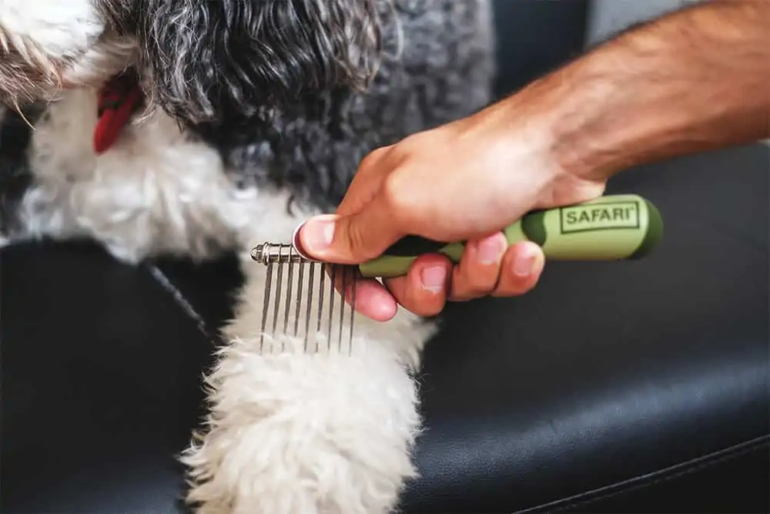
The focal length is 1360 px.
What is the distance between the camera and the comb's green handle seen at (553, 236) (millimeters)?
554
